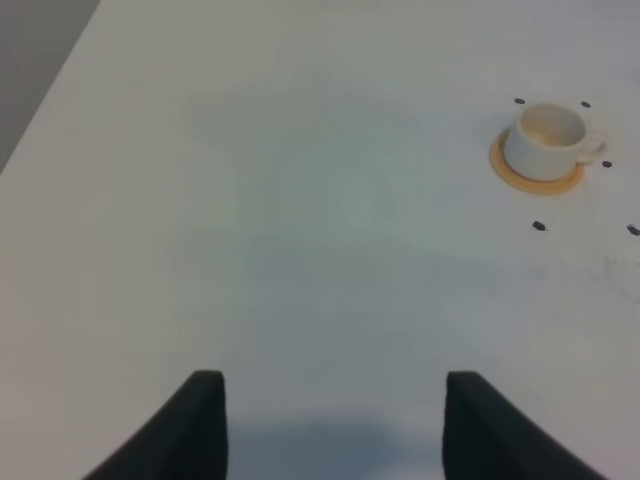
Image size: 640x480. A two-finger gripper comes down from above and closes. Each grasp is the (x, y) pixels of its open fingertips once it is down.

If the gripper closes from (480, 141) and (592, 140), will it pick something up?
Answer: Yes

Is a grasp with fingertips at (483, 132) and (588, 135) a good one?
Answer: Yes

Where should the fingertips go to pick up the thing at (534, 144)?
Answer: [[492, 137], [593, 168]]

